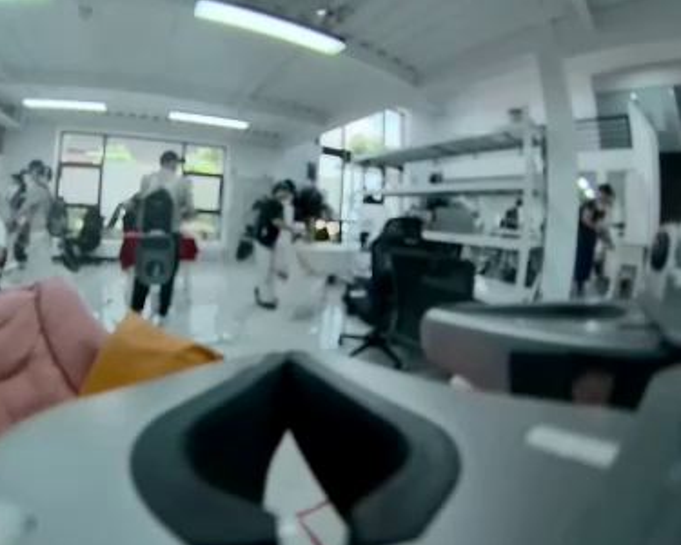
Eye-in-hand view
Input: Where along the depth axis is the spot at x=178, y=128, counting from the camera? Use a full sentence.
Output: The camera's distance to the spot at x=178, y=128 comes out to 3.96 meters.
Input: What depth does the camera see the spot at x=209, y=120 at? Use a full sentence.
Output: From the viewpoint of this photo, the spot at x=209, y=120 is 3.32 meters away.
Input: How long would a straight line from the spot at x=209, y=120 to the spot at x=396, y=237 be? Use a full sentence.
Output: The straight-line distance between the spot at x=209, y=120 and the spot at x=396, y=237 is 3.38 meters.
Input: Is it the spot at x=434, y=149 or the spot at x=247, y=344 that's farther from the camera? Use a full sentence.
Output: Of the spot at x=434, y=149 and the spot at x=247, y=344, the one sitting further away is the spot at x=434, y=149.
